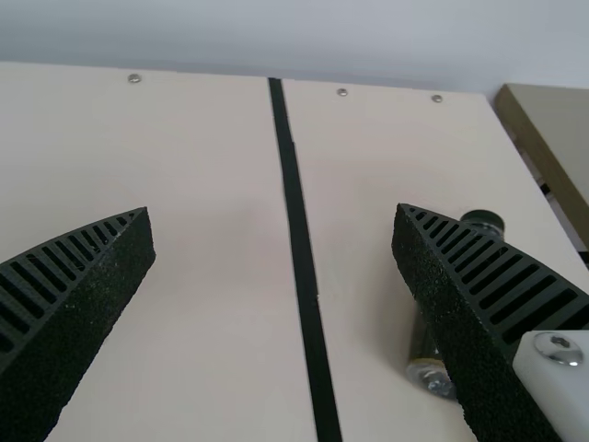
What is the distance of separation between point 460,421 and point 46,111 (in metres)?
0.48

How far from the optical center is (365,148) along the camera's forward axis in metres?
0.43

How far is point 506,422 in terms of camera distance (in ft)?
0.21

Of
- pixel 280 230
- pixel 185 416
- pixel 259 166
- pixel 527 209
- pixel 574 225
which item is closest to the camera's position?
pixel 185 416

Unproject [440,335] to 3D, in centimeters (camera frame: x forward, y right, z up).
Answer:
(8.8, 3.6, -2.8)

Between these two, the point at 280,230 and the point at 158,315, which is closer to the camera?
the point at 158,315

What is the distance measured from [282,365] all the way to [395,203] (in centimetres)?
20.7

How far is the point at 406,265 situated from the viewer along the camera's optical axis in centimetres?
10.9

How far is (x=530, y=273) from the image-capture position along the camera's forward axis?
0.257ft

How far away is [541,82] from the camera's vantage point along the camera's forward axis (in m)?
0.57

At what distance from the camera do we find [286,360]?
0.28 metres

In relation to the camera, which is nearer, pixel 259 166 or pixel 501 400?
pixel 501 400

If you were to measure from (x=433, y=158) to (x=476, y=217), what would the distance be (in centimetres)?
12.1

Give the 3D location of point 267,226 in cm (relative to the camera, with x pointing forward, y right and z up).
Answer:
(34.3, -2.6, -0.6)

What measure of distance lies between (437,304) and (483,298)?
0.01 meters

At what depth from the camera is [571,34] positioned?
51.4 cm

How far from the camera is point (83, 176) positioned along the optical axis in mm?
338

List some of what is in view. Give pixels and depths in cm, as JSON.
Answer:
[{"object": "dark coffee bottle", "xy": [429, 363], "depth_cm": 25.5}]
